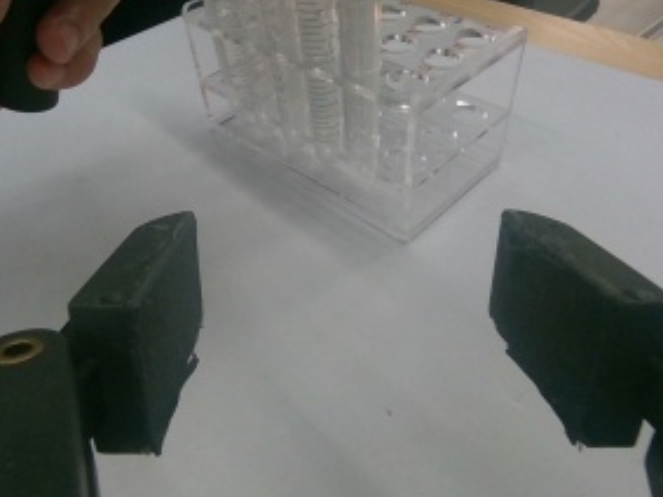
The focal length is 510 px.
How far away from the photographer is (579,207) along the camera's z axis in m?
0.250

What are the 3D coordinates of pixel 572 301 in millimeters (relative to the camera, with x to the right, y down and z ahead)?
(38, 8, 82)

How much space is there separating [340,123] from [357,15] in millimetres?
47

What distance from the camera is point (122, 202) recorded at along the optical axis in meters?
0.269

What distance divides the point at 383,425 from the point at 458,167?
146 mm

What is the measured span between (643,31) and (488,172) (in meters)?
2.026

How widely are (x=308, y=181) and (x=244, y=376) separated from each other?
0.119 meters

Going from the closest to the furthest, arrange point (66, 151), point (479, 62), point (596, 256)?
point (596, 256) < point (479, 62) < point (66, 151)

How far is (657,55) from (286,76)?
12.25 inches

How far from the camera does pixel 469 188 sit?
26.2 centimetres

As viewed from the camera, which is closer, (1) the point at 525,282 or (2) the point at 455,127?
(1) the point at 525,282

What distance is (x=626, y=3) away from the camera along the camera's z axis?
2.026m

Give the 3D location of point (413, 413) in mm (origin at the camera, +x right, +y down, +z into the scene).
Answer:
(29, 58, 181)

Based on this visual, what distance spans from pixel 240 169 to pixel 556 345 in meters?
0.226

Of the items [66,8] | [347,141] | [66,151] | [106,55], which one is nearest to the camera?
[66,8]

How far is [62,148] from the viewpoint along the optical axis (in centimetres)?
30.7

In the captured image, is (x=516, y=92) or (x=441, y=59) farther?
(x=516, y=92)

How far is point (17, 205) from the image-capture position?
10.64 inches

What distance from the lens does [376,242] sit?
0.240 metres

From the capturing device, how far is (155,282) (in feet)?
0.253

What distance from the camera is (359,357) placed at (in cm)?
19.8

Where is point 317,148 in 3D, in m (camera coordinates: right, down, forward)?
(-0.007, -0.050, 0.256)

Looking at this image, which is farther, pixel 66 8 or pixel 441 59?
pixel 441 59
